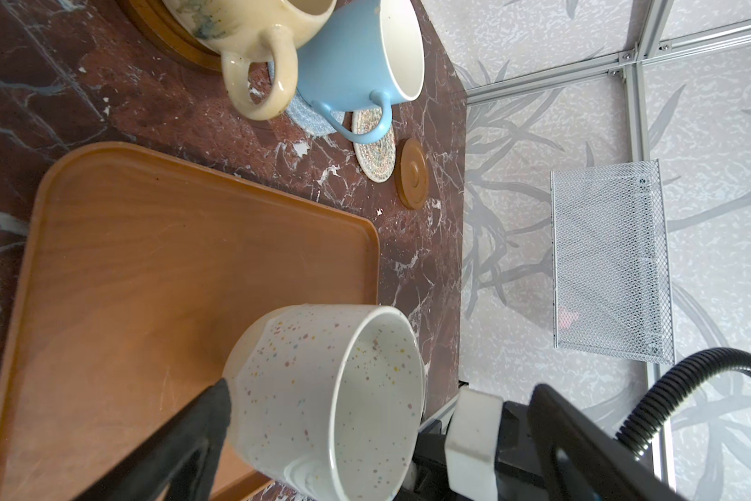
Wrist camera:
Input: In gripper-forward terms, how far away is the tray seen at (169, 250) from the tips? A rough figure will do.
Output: 11 cm in the pointing direction.
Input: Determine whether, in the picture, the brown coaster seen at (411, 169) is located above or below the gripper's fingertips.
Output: In the picture, the brown coaster seen at (411, 169) is above the gripper's fingertips.
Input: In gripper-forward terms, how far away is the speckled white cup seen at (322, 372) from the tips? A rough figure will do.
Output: 4 cm in the pointing direction.
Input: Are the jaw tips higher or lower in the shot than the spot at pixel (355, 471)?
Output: The jaw tips are higher in the shot.
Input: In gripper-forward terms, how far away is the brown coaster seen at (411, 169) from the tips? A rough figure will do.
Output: 43 cm in the pointing direction.
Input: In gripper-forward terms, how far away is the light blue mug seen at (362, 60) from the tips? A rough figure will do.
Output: 21 cm in the pointing direction.
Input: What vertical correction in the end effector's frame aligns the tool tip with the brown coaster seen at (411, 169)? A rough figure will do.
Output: The gripper's vertical error to the brown coaster seen at (411, 169), expressed in its own frame, is 6 cm down.
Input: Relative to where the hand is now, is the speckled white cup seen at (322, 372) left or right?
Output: That's left.
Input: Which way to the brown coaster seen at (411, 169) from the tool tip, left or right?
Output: That's right.
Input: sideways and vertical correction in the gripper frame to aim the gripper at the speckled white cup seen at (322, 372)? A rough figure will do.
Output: Go 2 cm to the left and 3 cm down.
